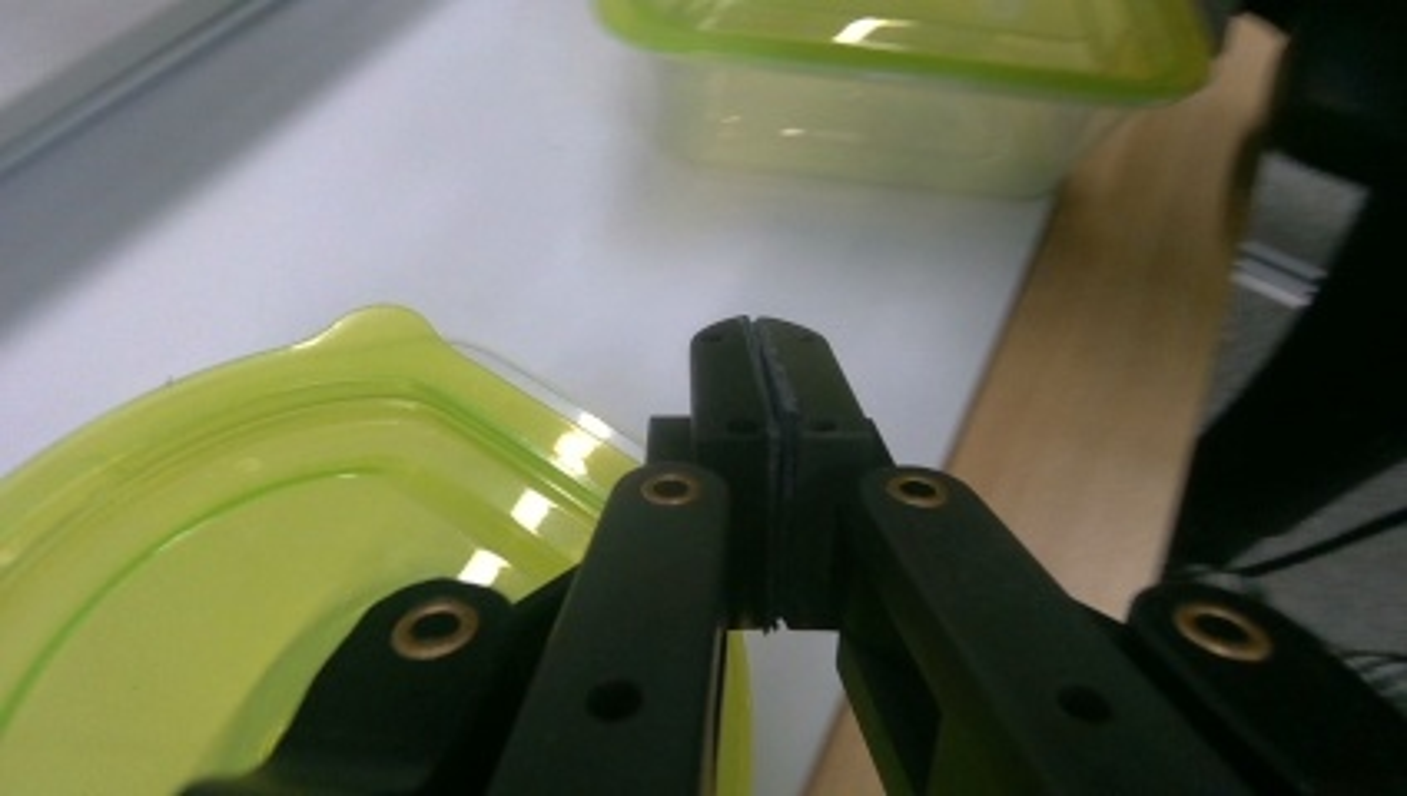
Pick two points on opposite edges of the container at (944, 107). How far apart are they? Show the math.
True span ≈ 14.7 cm
Opposite edges: (662, 97), (1179, 97)
Span in the image = 1179 - 662 = 517 px
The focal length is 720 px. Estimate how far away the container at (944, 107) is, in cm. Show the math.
Distance from the camera = focal length × true span / span in the image = 720 × 14.7 / 517 = 20.5 cm
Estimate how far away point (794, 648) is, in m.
0.156
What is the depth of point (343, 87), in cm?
22.3
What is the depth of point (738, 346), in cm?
11.5
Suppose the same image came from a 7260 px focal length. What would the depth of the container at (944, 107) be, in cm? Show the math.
Distance from the camera = focal length × true span / span in the image = 7260 × 14.7 / 517 = 206.4 cm
